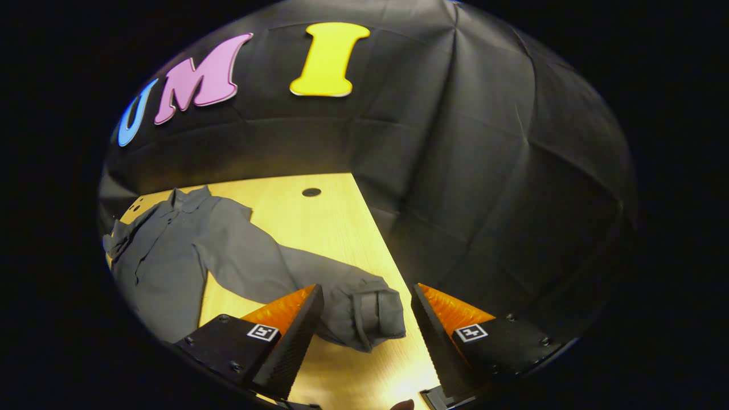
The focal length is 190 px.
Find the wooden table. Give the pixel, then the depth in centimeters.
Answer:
(319, 228), 33.6 centimeters

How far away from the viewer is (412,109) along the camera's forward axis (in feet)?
1.528

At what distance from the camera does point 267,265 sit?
0.744ft

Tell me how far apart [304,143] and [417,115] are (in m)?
0.357

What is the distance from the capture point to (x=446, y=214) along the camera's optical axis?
0.480m

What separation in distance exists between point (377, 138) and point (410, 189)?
0.217m

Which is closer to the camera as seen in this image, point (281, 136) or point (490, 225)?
point (490, 225)

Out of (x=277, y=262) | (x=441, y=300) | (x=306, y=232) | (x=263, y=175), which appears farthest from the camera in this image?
(x=263, y=175)

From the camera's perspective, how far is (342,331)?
160 millimetres

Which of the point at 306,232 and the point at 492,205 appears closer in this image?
the point at 306,232

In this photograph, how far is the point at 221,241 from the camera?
24.7cm

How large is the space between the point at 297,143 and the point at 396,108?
1.043 ft

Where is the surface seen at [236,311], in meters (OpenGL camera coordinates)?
(-0.166, -0.149, -0.154)

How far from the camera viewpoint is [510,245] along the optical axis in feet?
1.111

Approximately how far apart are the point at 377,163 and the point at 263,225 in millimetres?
409

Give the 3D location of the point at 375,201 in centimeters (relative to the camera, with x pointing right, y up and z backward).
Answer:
(3.4, 3.2, -65.8)

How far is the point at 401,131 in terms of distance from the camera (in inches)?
20.22

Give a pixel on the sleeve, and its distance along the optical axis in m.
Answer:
(256,265), 0.223 m

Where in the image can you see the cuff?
[373, 315]

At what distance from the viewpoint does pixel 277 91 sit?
34.0cm

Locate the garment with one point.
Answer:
(171, 255)
